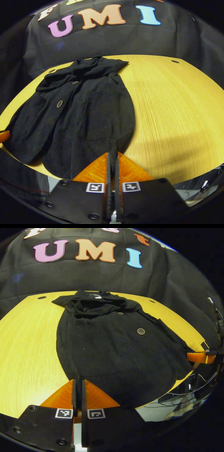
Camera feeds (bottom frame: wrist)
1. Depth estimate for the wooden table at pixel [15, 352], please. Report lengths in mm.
122
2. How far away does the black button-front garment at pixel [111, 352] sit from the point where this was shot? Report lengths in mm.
187
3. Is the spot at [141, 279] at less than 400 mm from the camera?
No.
